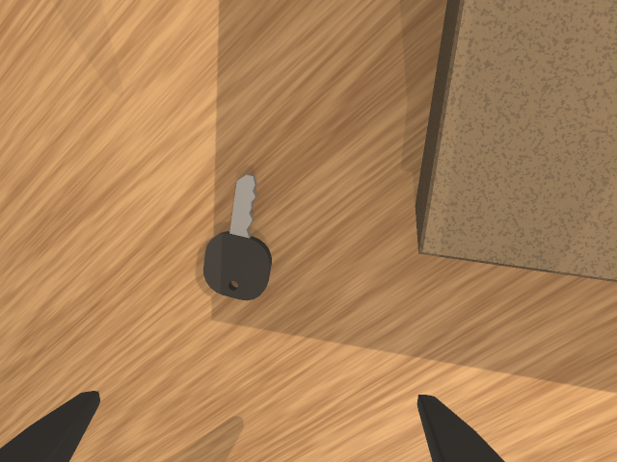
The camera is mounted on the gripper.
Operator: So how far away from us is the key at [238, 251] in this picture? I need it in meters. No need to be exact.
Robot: 0.17 meters
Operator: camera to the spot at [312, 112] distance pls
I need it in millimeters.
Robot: 157 millimeters
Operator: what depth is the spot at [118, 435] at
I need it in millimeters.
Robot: 215 millimeters
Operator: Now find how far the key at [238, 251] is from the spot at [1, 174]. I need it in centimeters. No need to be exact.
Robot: 10 centimeters
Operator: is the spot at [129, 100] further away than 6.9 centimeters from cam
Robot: yes
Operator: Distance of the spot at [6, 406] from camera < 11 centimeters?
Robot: no
